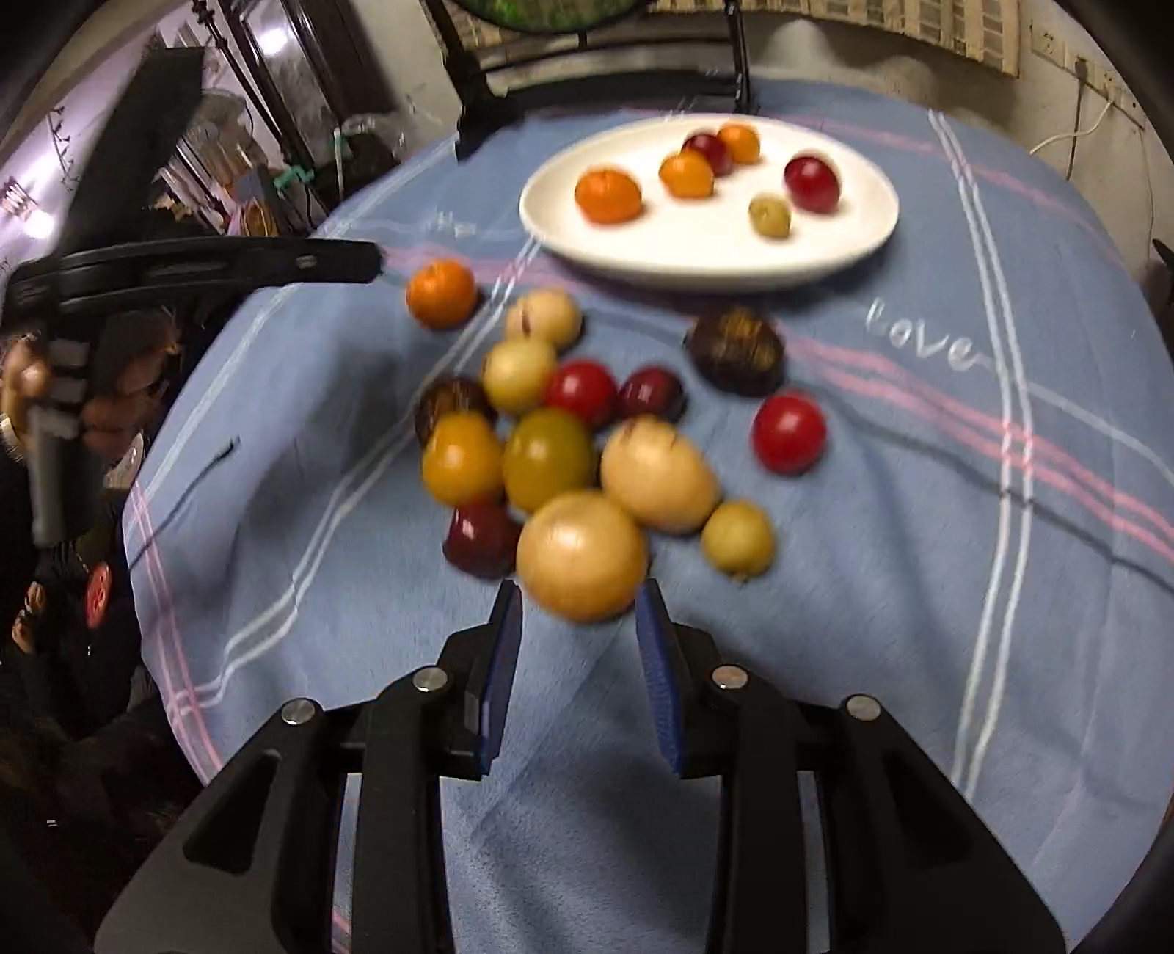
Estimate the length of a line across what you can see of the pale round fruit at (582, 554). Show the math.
True span ≈ 4.4 cm
Endpoints: (553, 614), (611, 498)
Span in the image = √((611 − 553)² + (614 − 498)²) = 130 px
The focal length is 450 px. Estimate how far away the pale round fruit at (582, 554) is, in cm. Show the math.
Distance from the camera = focal length × true span ÷ span in the image = 450 × 4.4 ÷ 130 = 15.2 cm
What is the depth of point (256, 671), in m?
0.183
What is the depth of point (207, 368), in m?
0.376
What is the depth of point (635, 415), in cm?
18.3
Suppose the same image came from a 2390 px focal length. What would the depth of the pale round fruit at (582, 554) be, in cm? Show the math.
Distance from the camera = focal length × true span ÷ span in the image = 2390 × 4.4 ÷ 130 = 80.9 cm
